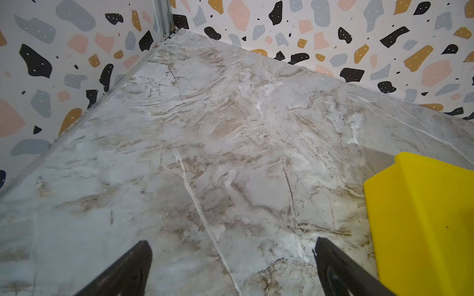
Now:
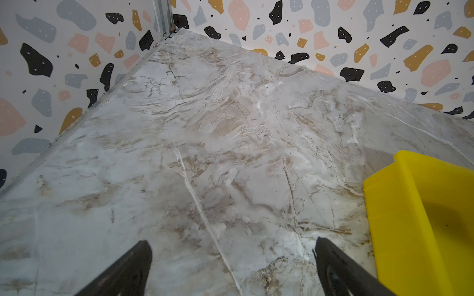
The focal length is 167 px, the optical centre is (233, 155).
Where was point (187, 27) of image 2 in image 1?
[186, 27]
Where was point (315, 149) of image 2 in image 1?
[315, 150]
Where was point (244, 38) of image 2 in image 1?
[244, 38]
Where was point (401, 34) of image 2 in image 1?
[401, 34]
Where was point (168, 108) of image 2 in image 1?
[168, 109]
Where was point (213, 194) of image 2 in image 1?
[213, 195]
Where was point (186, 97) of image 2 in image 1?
[186, 98]
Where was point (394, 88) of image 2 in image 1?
[394, 88]
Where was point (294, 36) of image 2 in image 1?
[294, 36]
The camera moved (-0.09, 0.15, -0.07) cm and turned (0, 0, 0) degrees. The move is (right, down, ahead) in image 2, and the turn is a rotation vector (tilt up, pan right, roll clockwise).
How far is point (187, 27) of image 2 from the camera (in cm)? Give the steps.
Same point in image 1: (186, 27)
Lens distortion: small, but non-square pixels can throw off triangulation
Depth ≈ 47.7 cm
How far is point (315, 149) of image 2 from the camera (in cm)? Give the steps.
Same point in image 1: (315, 150)
Lens distortion: small
With the camera's turn undone = (315, 150) rotated by (0, 0, 0) degrees = (315, 150)
Shift in y = 150 - 149 = 1 px, too small to triangulate
Depth ≈ 30.3 cm
